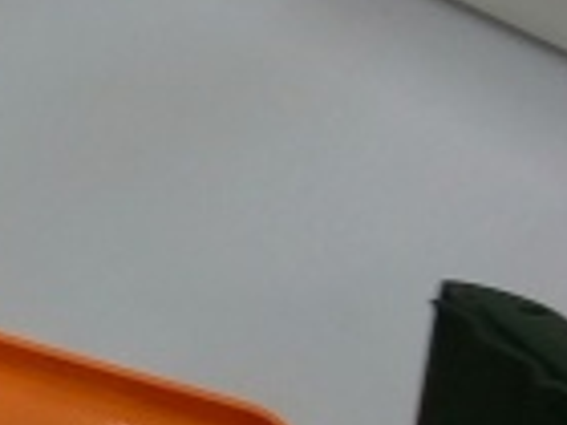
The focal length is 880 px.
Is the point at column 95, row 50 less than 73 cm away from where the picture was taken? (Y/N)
Y
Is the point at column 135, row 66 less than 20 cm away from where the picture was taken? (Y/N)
N
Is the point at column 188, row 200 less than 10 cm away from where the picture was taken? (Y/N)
N
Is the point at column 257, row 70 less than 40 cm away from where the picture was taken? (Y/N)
Y
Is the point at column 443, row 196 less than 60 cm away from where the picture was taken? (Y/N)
Y
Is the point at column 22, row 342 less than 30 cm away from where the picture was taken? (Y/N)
Y
